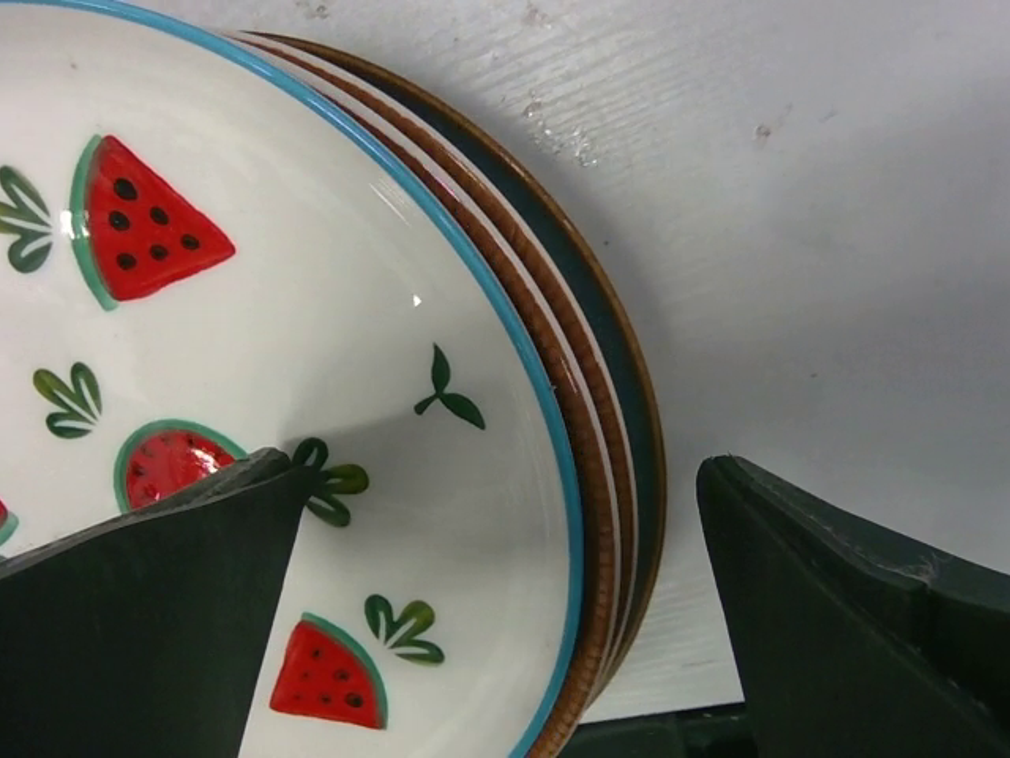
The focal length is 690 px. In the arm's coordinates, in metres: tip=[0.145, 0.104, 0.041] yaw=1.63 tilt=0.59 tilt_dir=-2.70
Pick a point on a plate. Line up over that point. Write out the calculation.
Plate: pixel (82, 146)
Where the gripper would land: (498, 461)
Gap right in the picture: about -0.075 m
Gap up in the picture: about 0.066 m
Picture right, in the arm's axes = (cos(yaw), sin(yaw)) = (cos(1.63), sin(1.63)) = (-0.059, 0.998)
Picture up, in the arm's axes = (-sin(yaw), cos(yaw)) = (-0.998, -0.059)
Move = gap right * picture right + gap up * picture up = -0.075 * (-0.059, 0.998) + 0.066 * (-0.998, -0.059) = (-0.061, -0.079) m
Target = tip + move = (0.145, 0.104) + (-0.061, -0.079) = (0.084, 0.025) m
Length of the move = sqrt((-0.061)^2 + (-0.079)^2) = 0.100 m
Lined up to begin with (within 0.02 m)? 0.100 >= 0.02, so no
